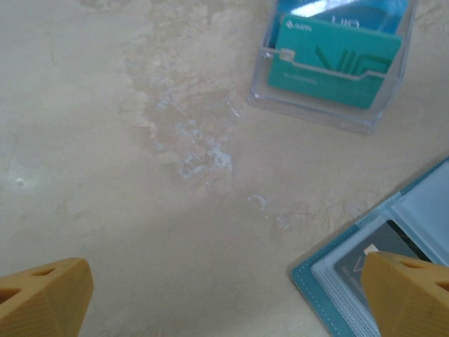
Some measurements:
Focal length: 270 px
**Question:** left shift needed to align gripper with the grey VIP card at [389, 238]?
**Answer:** no

**Question:** How much distance separates the camera from the teal card at [342, 49]?
**Answer:** The depth is 201 mm.

**Question:** alignment move for the teal card at [342, 49]?
**Answer:** Translate 87 mm to the right and 62 mm up.

**Question:** Quick one: depth of the grey VIP card at [389, 238]?
**Answer:** Around 180 mm.

